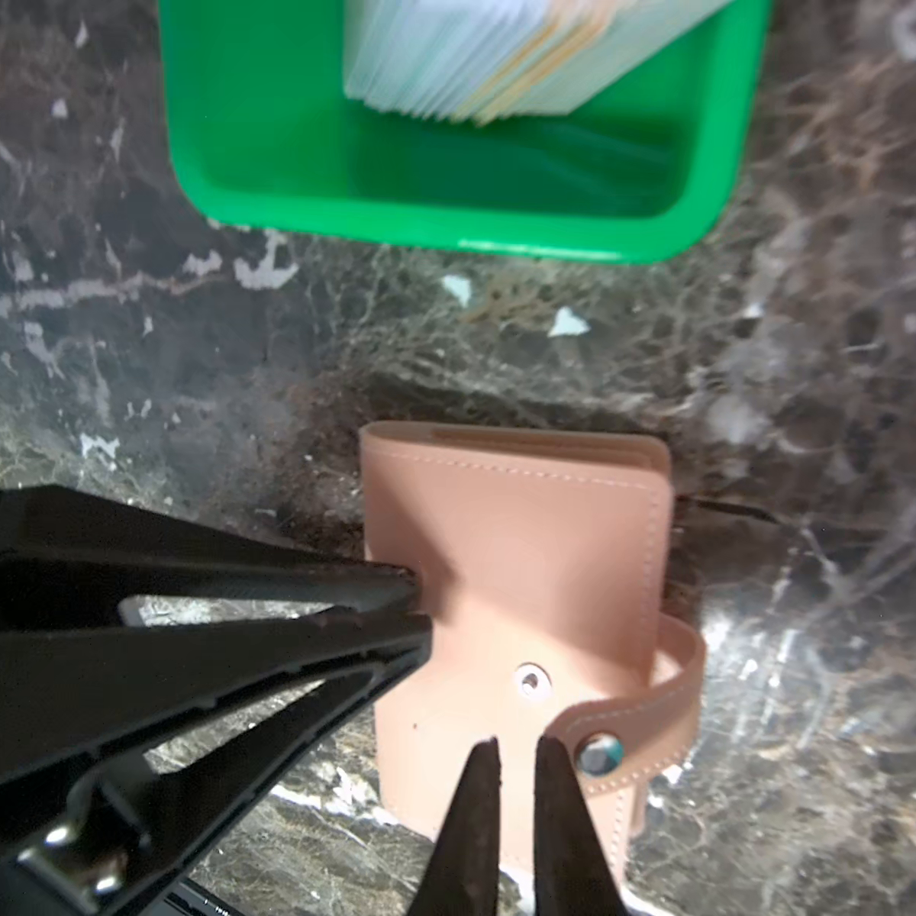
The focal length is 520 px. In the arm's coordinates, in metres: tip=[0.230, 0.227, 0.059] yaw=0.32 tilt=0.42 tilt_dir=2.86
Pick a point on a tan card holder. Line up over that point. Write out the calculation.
Tan card holder: pixel (526, 520)
Spot straight below the gripper: (550, 677)
Error right in the picture ≈ -0.006 m
Error up in the picture ≈ 0.036 m
Picture right, in the arm's axes = (cos(yaw), sin(yaw)) = (cos(0.32), sin(0.32)) = (0.949, 0.315)
Picture up, in the arm's axes = (-sin(yaw), cos(yaw)) = (-0.315, 0.949)
Move = error right × picture right + error up × picture up = -0.006 × (0.949, 0.315) + 0.036 × (-0.315, 0.949) = (-0.017, 0.032) m
New position = tip + move = (0.230, 0.227) + (-0.017, 0.032) = (0.213, 0.259) m
Length of the move = √((-0.017)² + 0.032²) = 0.036 m
Lined up before the move (within 0.02 m)? 0.036 ≥ 0.02, so no
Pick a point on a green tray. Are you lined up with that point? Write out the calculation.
Green tray: pixel (607, 182)
Spot straight below the gripper: (550, 677)
Error right in the picture ≈ 0.006 m
Error up in the picture ≈ 0.102 m
Picture right, in the arm's axes = (cos(yaw), sin(yaw)) = (cos(0.32), sin(0.32)) = (0.949, 0.315)
Picture up, in the arm's axes = (-sin(yaw), cos(yaw)) = (-0.315, 0.949)
Move = error right × picture right + error up × picture up = 0.006 × (0.949, 0.315) + 0.102 × (-0.315, 0.949) = (-0.026, 0.099) m
New position = tip + move = (0.230, 0.227) + (-0.026, 0.099) = (0.204, 0.326) m
Length of the move = √((-0.026)² + 0.099²) = 0.102 m
Lined up (within 0.02 m)? 0.102 ≥ 0.02, so no
